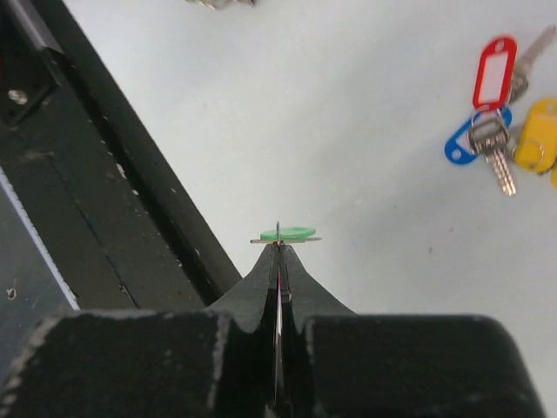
Of point 262,161 and point 50,99, the camera is closer to point 262,161.
The estimated depth of point 136,30 from the camera is 299 millimeters.
Measured from the camera, point 278,97 is 268 millimeters away.
Measured from the camera, point 413,306 is 249 millimeters away.
